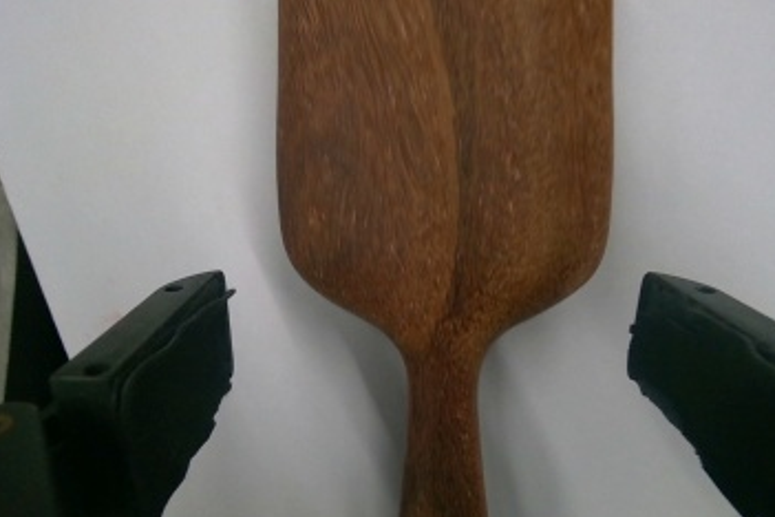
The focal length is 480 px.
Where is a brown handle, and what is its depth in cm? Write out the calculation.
Pixel: (442, 484)
Edges: (409, 438), (478, 438)
Size in pixels = 478 - 409 = 69 px
Actual size ≈ 1.6 cm
Distance from the camera = focal length * actual size / size in pixels = 480 * 1.6 / 69 = 11.1 cm
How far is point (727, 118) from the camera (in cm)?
15.1
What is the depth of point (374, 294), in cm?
11.1
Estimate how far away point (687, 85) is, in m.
0.153
